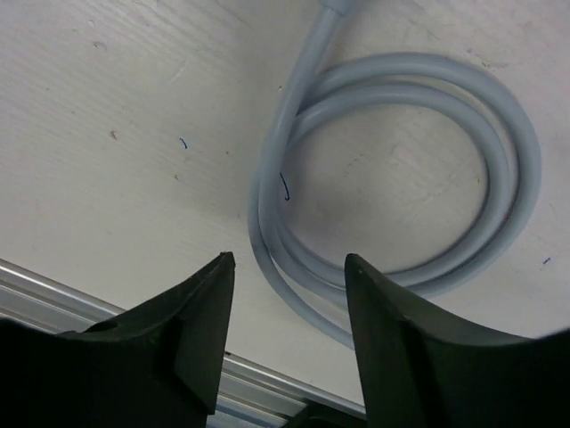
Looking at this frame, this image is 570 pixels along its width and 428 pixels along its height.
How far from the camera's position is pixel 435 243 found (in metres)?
0.169

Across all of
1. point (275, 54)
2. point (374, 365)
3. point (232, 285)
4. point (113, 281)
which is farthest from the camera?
point (113, 281)

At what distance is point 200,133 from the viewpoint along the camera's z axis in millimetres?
148

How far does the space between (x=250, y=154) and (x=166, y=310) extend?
0.275ft

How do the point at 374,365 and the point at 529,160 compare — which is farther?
the point at 529,160

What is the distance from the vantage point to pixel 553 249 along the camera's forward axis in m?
0.163

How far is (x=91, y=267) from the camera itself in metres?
0.201

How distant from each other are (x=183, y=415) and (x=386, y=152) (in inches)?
4.60

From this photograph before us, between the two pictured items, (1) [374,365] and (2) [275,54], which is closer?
(1) [374,365]

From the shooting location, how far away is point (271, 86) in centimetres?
13.4

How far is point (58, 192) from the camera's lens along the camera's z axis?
0.173 metres

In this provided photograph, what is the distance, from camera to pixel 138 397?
0.200 ft

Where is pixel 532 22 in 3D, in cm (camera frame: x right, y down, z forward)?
(7.9, -6.5, 11.5)

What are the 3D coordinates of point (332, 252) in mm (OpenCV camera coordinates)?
(20, 17, 177)

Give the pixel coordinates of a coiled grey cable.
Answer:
(499, 151)

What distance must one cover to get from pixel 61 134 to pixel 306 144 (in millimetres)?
110

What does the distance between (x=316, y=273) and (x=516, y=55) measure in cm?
12.4

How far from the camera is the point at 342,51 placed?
12.5 centimetres
